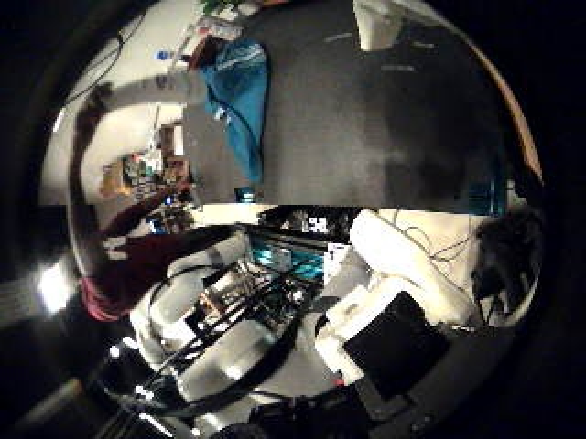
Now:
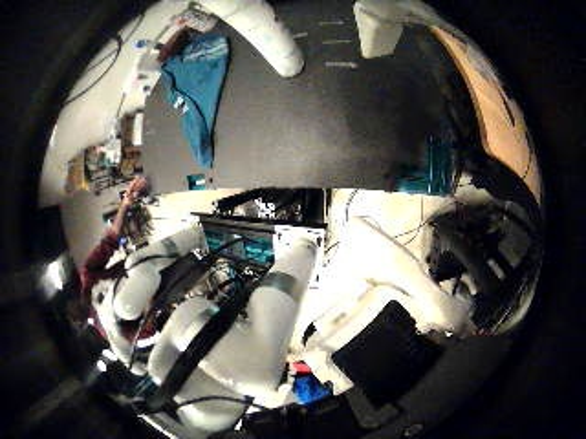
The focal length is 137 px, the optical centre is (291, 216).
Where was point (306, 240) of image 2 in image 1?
[361, 260]
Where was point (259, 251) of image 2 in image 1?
[308, 267]
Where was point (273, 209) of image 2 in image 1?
[324, 225]
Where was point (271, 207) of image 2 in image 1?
[322, 223]
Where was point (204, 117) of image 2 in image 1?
[250, 129]
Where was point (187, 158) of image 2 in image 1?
[234, 170]
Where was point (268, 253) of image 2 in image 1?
[317, 269]
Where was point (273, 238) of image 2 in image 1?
[325, 256]
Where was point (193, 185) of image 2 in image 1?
[240, 198]
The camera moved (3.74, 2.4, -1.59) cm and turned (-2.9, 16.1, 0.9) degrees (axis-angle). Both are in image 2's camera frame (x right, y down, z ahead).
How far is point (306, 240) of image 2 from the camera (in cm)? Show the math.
Match in image 1: (361, 260)
Lens distortion: too large to triangulate
Depth by eye ≈ 34.1 cm
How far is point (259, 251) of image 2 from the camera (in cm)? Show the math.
Match in image 1: (308, 267)
Lens distortion: small
With the camera's turn undone = (308, 267) rotated by (2.9, -16.1, -0.9) degrees = (270, 259)
Disparity in x = 270 − 259 = 11 px
Pixels from centre = 270 − 291 = -21 px
Depth = (focal length × move right − pixels from centre × move ahead) / disparity = (137 × 3.74 − (-21) × (-1.59)) / 11 = (512.38 − 33.39) / 11 = 478.99 / 11 = 43.5 cm
